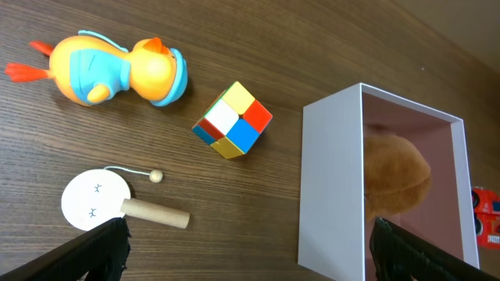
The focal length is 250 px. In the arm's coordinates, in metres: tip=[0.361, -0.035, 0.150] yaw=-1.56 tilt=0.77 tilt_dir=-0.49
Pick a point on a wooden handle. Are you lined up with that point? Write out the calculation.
Wooden handle: pixel (136, 208)
Where the gripper would land if it went straight down: (174, 206)
Error right in the picture ≈ -0.034 m
Error up in the picture ≈ -0.001 m
Picture right, in the arm's axes = (cos(yaw), sin(yaw)) = (cos(-1.56), sin(-1.56)) = (0.011, -1.000)
Picture up, in the arm's axes = (-sin(yaw), cos(yaw)) = (1.000, 0.011)
Move = error right · picture right + error up · picture up = -0.034 · (0.011, -1.000) + (-0.001) · (1.000, 0.011) = (-0.001, 0.034) m
Goal = tip + move = (0.361, -0.035) + (-0.001, 0.034) = (0.360, -0.001) m
Length of the move = √((-0.001)² + 0.034²) = 0.034 m
Lined up (within 0.02 m)? 0.034 ≥ 0.02, so no
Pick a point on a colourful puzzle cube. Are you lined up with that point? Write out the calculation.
Colourful puzzle cube: pixel (233, 123)
Where the gripper would land if it went straight down: (174, 206)
Error right in the picture ≈ 0.039 m
Error up in the picture ≈ 0.075 m
Picture right, in the arm's axes = (cos(yaw), sin(yaw)) = (cos(-1.56), sin(-1.56)) = (0.011, -1.000)
Picture up, in the arm's axes = (-sin(yaw), cos(yaw)) = (1.000, 0.011)
Move = error right · picture right + error up · picture up = 0.039 · (0.011, -1.000) + 0.075 · (1.000, 0.011) = (0.075, -0.038) m
Goal = tip + move = (0.361, -0.035) + (0.075, -0.038) = (0.436, -0.073) m
Length of the move = √(0.075² + (-0.038)²) = 0.084 m
Lined up (within 0.02 m)? 0.084 ≥ 0.02, so no
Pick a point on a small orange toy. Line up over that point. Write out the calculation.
Small orange toy: pixel (94, 70)
Where the gripper would land if it went straight down: (174, 206)
Error right in the picture ≈ -0.073 m
Error up in the picture ≈ 0.101 m
Picture right, in the arm's axes = (cos(yaw), sin(yaw)) = (cos(-1.56), sin(-1.56)) = (0.011, -1.000)
Picture up, in the arm's axes = (-sin(yaw), cos(yaw)) = (1.000, 0.011)
Move = error right · picture right + error up · picture up = -0.073 · (0.011, -1.000) + 0.101 · (1.000, 0.011) = (0.100, 0.074) m
Goal = tip + move = (0.361, -0.035) + (0.100, 0.074) = (0.461, 0.039) m
Length of the move = √(0.100² + 0.074²) = 0.124 m
Lined up to begin with (within 0.02 m)? 0.124 ≥ 0.02, so no
